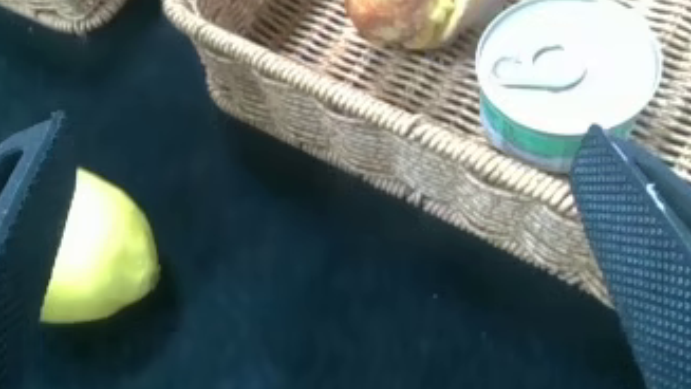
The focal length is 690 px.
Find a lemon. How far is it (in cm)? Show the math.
Position in the image: (104, 269)
Edges: (93, 319), (124, 196)
Apparent size = √((124 - 93)² + (319 - 196)²) = 127 px
True size ≈ 5.1 cm
Distance = focal length · true size / apparent size = 690 · 5.1 / 127 = 27.7 cm
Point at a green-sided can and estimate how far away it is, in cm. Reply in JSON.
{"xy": [569, 51], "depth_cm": 26.6}
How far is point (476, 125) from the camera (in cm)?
30.7
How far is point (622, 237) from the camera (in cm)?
10.9
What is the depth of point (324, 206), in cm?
30.8
